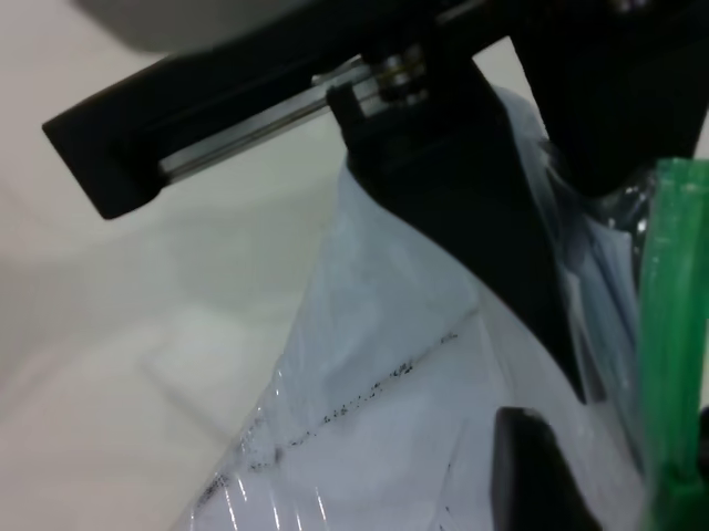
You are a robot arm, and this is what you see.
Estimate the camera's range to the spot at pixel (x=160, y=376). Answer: 34.5 centimeters
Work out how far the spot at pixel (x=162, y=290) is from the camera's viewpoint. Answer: 36.8 centimeters
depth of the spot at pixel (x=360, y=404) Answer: 30.2 centimeters
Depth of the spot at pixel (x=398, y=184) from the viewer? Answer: 11.4 centimeters
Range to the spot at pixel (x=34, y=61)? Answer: 47.3 centimeters
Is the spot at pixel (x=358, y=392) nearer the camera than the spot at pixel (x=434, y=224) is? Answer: no
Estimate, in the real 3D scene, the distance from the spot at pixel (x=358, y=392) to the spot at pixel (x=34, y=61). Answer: 34.4 centimeters
